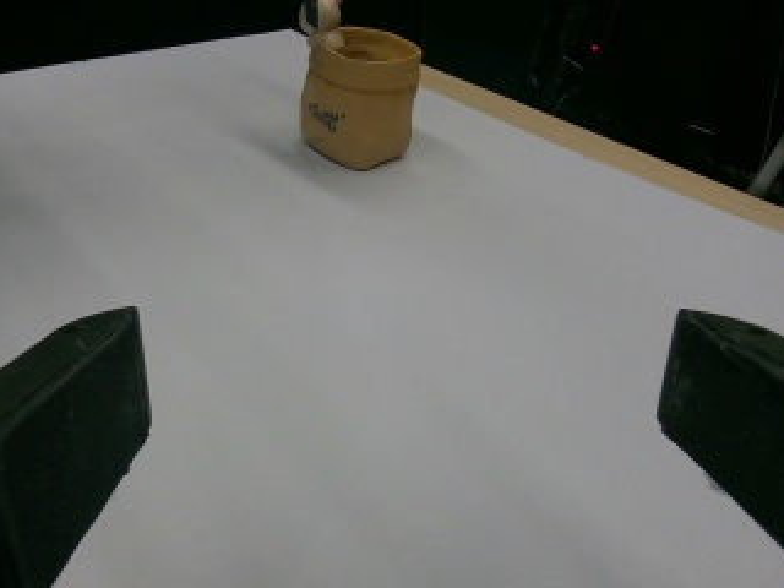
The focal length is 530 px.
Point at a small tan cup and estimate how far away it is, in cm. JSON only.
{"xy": [363, 77], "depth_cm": 33.6}
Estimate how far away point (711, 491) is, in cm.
20.2
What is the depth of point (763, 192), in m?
1.38
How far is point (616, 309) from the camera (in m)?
0.28
